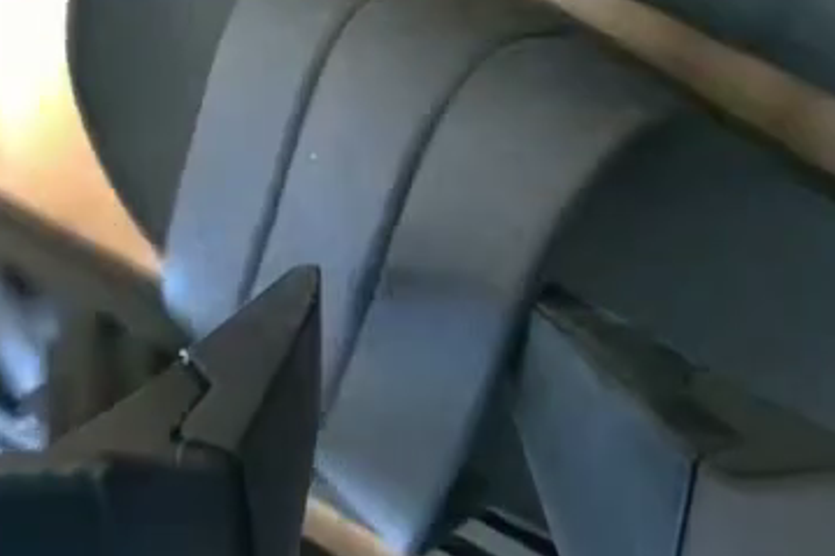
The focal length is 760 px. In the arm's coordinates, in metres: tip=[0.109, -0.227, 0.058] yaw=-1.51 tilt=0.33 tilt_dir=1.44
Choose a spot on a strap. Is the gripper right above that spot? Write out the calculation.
Strap: at (373, 252)
Spot straight below the gripper: (413, 299)
Error right in the image: about -0.006 m
Error up in the image: about 0.006 m
Image right, in the arm's axes = (cos(yaw), sin(yaw)) = (cos(-1.51), sin(-1.51)) = (0.061, -0.998)
Image up, in the arm's axes = (-sin(yaw), cos(yaw)) = (0.998, 0.061)
Move = error right * image right + error up * image up = -0.006 * (0.061, -0.998) + 0.006 * (0.998, 0.061) = (0.006, 0.006) m
Target = tip + move = (0.109, -0.227) + (0.006, 0.006) = (0.115, -0.221) m
Distance to move = sqrt(0.006^2 + 0.006^2) = 0.008 m
Lined up (within 0.02 m)? 0.008 < 0.02, so yes
